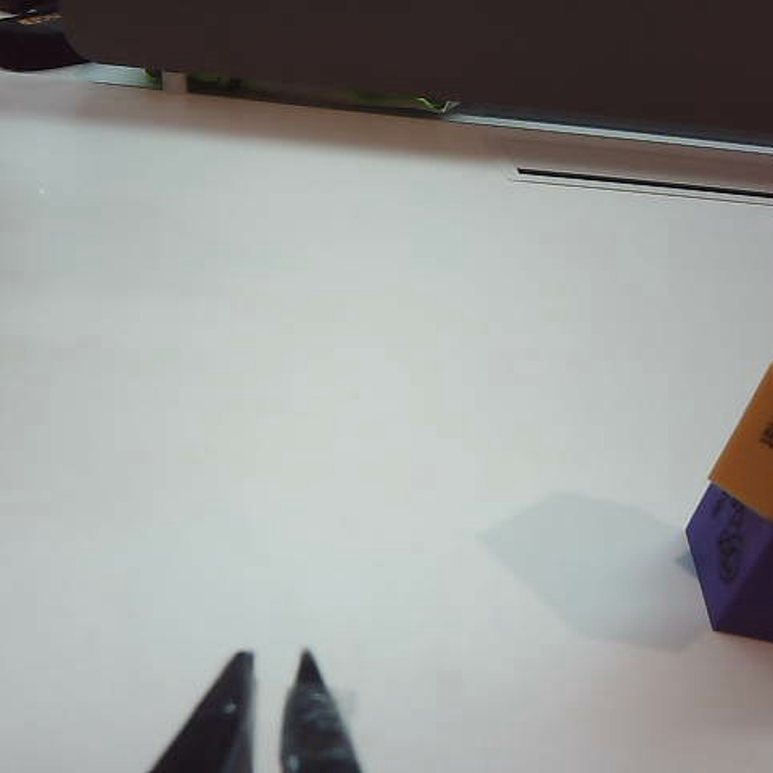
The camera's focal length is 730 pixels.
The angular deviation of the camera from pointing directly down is 54 deg.
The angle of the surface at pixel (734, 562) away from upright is 0 deg.
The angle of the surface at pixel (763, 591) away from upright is 3 deg.
